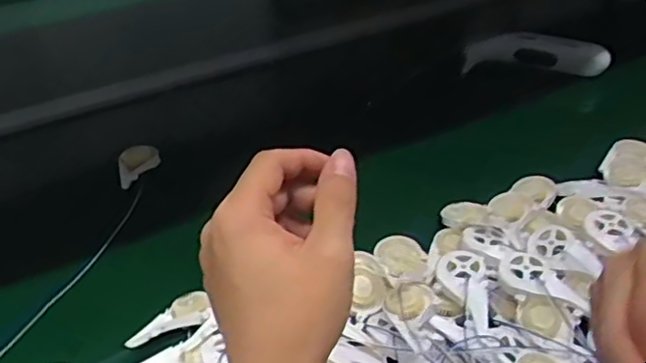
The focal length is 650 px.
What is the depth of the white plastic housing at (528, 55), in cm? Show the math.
Endpoints: (464, 53), (611, 57)
Physical size ≈ 20.4 cm
Size in pixels = √((611 - 464)² + (57 - 53)²) = 147 px
Depth = focal length · physical size / size in pixels = 650 · 20.4 / 147 = 90.2 cm
